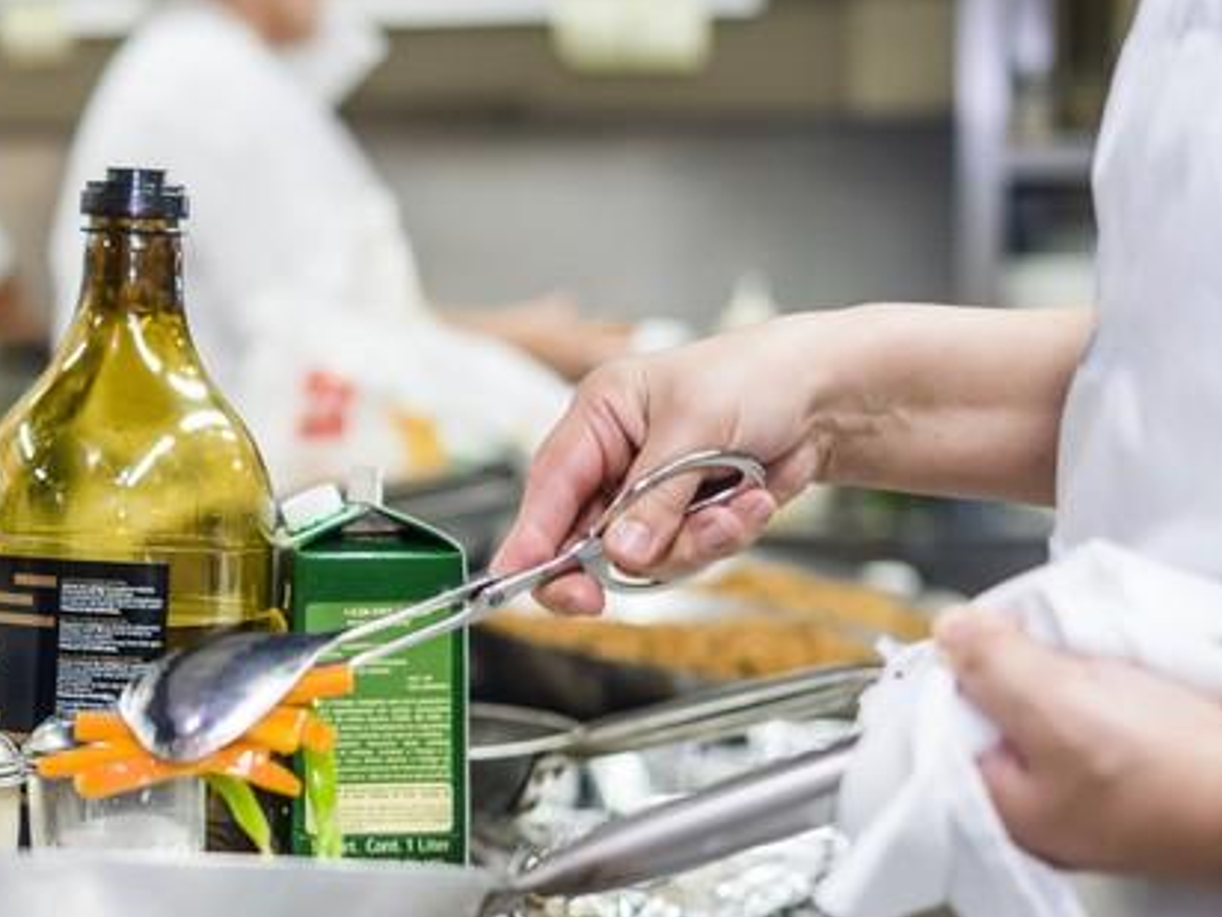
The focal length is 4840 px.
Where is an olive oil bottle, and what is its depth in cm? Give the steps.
Location: (114, 491)
Edge pixels: (66, 710), (173, 188)
Span in pixels = √((173 - 66)² + (710 - 188)²) = 533 px
Actual span ≈ 20.2 cm
Distance from the camera = focal length · actual span / span in pixels = 4840 · 20.2 / 533 = 183.4 cm
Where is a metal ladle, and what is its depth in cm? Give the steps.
Location: (283, 660)
Edge pixels: (129, 725), (757, 470)
Span in pixels = √((757 - 129)² + (725 - 470)²) = 678 px
Actual span ≈ 23.8 cm
Distance from the camera = focal length · actual span / span in pixels = 4840 · 23.8 / 678 = 169.9 cm
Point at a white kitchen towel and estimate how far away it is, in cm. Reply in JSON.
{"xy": [944, 743], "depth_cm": 152.0}
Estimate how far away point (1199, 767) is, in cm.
149.6
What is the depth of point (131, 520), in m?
1.834
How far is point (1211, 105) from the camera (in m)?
1.618
